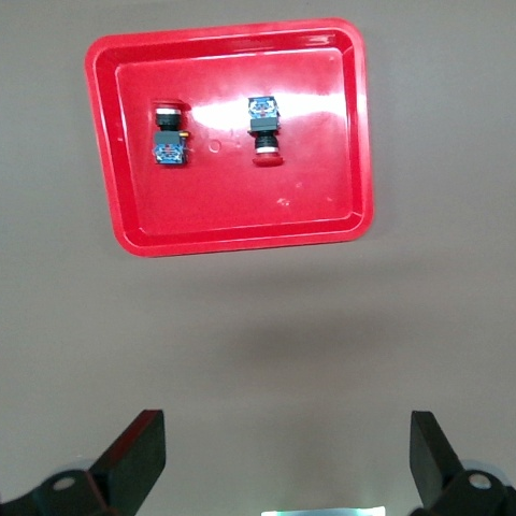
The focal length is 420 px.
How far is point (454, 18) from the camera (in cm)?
50.7
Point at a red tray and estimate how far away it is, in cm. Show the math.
Location: (117, 214)
Endpoints: (99, 149), (369, 127)
Size in pixels = √((369 − 99)² + (149 − 127)²) = 271 px
Real size ≈ 33.0 cm
Distance = focal length × real size ÷ size in pixels = 420 × 33.0 ÷ 271 = 51.1 cm
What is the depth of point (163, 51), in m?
0.493
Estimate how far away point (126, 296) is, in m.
0.572
